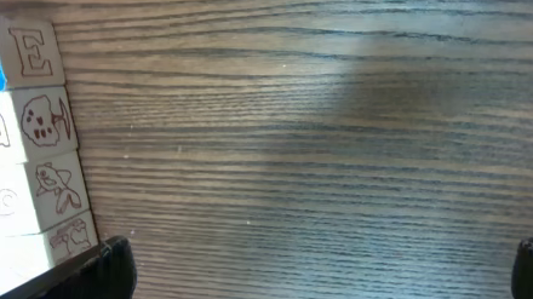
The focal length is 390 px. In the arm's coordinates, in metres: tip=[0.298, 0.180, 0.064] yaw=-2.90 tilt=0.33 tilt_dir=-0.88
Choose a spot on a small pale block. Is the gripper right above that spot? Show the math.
Small pale block: pixel (29, 195)
Going straight down, the gripper lands at: (347, 176)
Gap right in the image ≈ -0.129 m
Gap up in the image ≈ -0.007 m
Image right, in the arm's axes = (cos(yaw), sin(yaw)) = (cos(-2.90), sin(-2.90)) = (-0.971, -0.239)
Image up, in the arm's axes = (-sin(yaw), cos(yaw)) = (0.239, -0.971)
Move = gap right × image right + gap up × image up = -0.129 × (-0.971, -0.239) + (-0.007) × (0.239, -0.971) = (0.124, 0.038) m
New position = tip + move = (0.298, 0.180) + (0.124, 0.038) = (0.422, 0.218) m
Length of the move = √(0.124² + 0.038²) = 0.130 m
Lined up (within 0.02 m)? 0.130 ≥ 0.02, so no
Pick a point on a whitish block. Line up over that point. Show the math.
Whitish block: pixel (24, 256)
Going straight down, the gripper lands at: (347, 176)
Gap right in the image ≈ -0.134 m
Gap up in the image ≈ -0.034 m
Image right, in the arm's axes = (cos(yaw), sin(yaw)) = (cos(-2.90), sin(-2.90)) = (-0.971, -0.239)
Image up, in the arm's axes = (-sin(yaw), cos(yaw)) = (0.239, -0.971)
Move = gap right × image right + gap up × image up = -0.134 × (-0.971, -0.239) + (-0.034) × (0.239, -0.971) = (0.122, 0.065) m
New position = tip + move = (0.298, 0.180) + (0.122, 0.065) = (0.420, 0.245) m
Length of the move = √(0.122² + 0.065²) = 0.138 m
Lined up already (within 0.02 m)? 0.138 ≥ 0.02, so no
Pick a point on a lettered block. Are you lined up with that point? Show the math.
Lettered block: pixel (0, 56)
Going straight down, the gripper lands at: (347, 176)
Gap right in the image ≈ -0.136 m
Gap up in the image ≈ 0.050 m
Image right, in the arm's axes = (cos(yaw), sin(yaw)) = (cos(-2.90), sin(-2.90)) = (-0.971, -0.239)
Image up, in the arm's axes = (-sin(yaw), cos(yaw)) = (0.239, -0.971)
Move = gap right × image right + gap up × image up = -0.136 × (-0.971, -0.239) + 0.050 × (0.239, -0.971) = (0.144, -0.016) m
New position = tip + move = (0.298, 0.180) + (0.144, -0.016) = (0.442, 0.164) m
Length of the move = √(0.144² + (-0.016)²) = 0.145 m
Lined up (within 0.02 m)? 0.145 ≥ 0.02, so no
